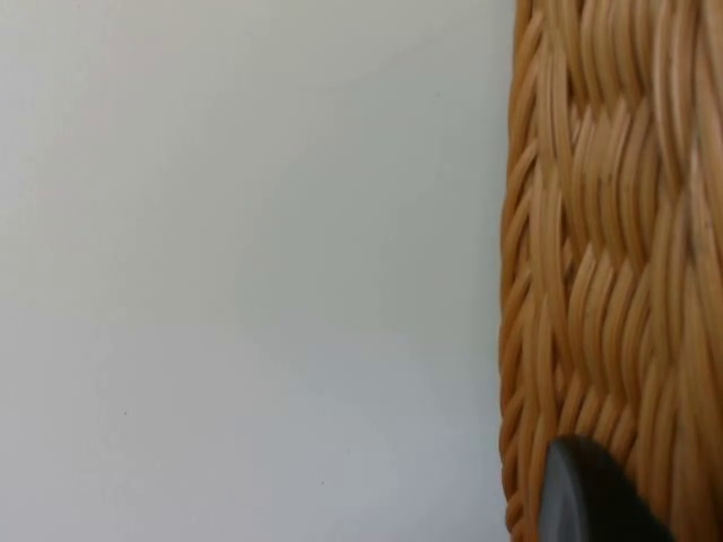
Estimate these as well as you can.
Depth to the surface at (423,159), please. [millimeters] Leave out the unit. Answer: 263
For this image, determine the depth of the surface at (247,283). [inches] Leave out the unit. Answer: 10
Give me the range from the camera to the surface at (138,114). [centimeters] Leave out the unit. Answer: 23
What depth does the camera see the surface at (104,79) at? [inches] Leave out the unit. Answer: 9
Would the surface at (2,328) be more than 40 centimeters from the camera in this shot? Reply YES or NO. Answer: NO
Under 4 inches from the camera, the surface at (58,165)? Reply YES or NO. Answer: NO
